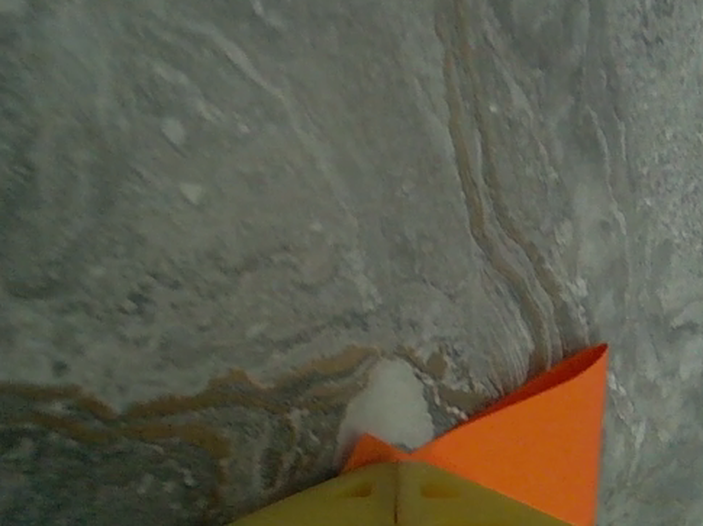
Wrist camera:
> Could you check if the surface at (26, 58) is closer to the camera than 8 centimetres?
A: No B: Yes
B
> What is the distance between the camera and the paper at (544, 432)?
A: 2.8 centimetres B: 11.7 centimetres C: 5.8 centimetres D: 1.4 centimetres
B
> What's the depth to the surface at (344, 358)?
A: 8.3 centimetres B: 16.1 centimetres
A
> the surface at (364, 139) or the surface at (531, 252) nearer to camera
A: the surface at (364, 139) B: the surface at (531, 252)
A
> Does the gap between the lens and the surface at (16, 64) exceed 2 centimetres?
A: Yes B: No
A
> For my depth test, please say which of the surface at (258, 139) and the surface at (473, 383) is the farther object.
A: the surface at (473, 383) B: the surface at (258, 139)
A
